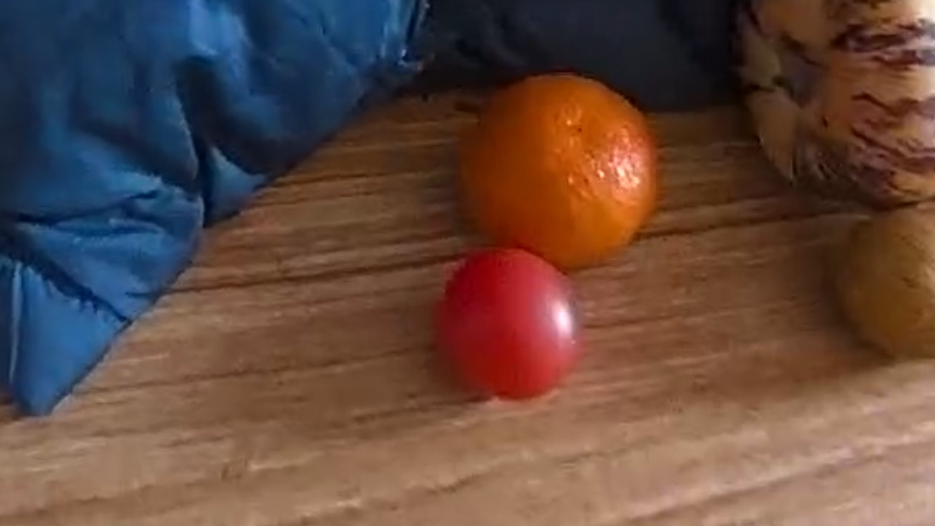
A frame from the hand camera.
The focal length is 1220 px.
Operator: To move the view from the cherry tomato at (508, 324) over to the blue quilted jacket at (84, 147), should the camera pan left or right?
Robot: left
Operator: If you sort the tangerine at (554, 168) and the striped melon at (870, 71) by x ascending, which is at index 0, the striped melon at (870, 71) or the tangerine at (554, 168)?
Robot: the tangerine
Operator: Exchanging the blue quilted jacket at (84, 147) with the cherry tomato at (508, 324), does the blue quilted jacket at (84, 147) travel toward the image's left or right side?
Robot: right
Operator: In a horizontally flipped, selfie-style version of this photo, is the brown kiwi at (912, 281) on the left or right?
Robot: left
Operator: Suppose the cherry tomato at (508, 324) and the striped melon at (870, 71) traded containers that were each made to measure. Which would end up with spare room, the striped melon at (870, 71) or the cherry tomato at (508, 324)?
Robot: the cherry tomato
Operator: Ranking the objects by how close they appear to the image's bottom edge, closest first, does the tangerine at (554, 168) rank above the brown kiwi at (912, 281)?
Robot: no
